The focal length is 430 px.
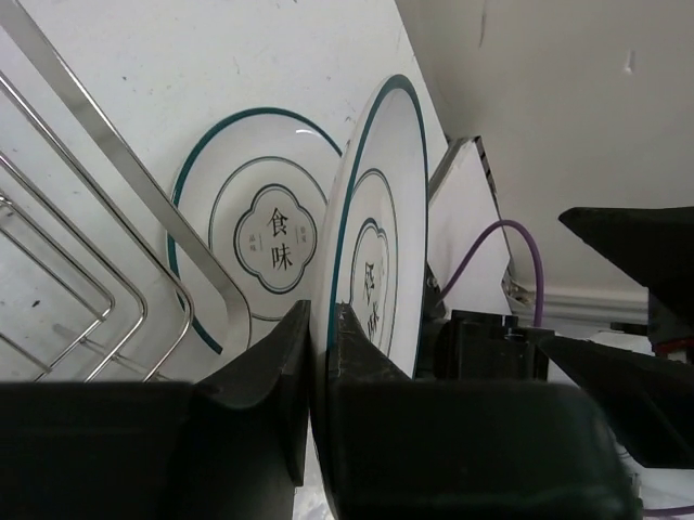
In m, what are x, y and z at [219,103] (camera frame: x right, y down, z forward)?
(-0.077, -0.103, 0.272)

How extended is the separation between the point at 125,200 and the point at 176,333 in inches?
3.22

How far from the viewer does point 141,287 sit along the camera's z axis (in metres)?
0.238

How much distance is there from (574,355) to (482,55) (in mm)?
418

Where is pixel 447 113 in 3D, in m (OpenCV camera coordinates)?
(0.144, -0.200, 0.561)

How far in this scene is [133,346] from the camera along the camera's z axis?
0.236 m

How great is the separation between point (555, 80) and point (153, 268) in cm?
46.6

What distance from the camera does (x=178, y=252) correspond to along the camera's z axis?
0.822ft

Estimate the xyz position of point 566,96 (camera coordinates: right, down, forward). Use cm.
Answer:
(25.9, -19.0, 47.9)

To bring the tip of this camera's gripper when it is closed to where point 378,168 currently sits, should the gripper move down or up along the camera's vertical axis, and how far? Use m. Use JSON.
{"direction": "up", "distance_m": 0.061}

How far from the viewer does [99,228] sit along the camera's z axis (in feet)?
0.722

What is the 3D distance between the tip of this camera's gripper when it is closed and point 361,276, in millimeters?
43

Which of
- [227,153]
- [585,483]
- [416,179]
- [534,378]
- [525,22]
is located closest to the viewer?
[585,483]

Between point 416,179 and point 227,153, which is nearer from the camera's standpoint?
point 416,179

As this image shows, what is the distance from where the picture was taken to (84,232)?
0.705 ft

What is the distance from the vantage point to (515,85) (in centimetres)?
49.5

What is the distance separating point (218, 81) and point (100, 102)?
78 millimetres

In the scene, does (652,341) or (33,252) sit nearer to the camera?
(33,252)

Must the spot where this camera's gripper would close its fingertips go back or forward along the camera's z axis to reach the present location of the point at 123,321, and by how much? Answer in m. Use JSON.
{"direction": "forward", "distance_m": 0.081}

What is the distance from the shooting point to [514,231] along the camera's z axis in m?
0.647

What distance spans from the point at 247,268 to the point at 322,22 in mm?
212

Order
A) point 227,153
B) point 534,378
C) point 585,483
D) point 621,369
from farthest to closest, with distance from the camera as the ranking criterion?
point 534,378 → point 227,153 → point 621,369 → point 585,483

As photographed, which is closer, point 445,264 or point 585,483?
point 585,483

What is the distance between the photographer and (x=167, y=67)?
0.805 feet

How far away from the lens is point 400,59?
43.0 centimetres

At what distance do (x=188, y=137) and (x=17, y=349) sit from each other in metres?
0.143

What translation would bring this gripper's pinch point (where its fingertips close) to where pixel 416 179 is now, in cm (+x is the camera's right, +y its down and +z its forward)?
(4.8, -6.3, 8.1)
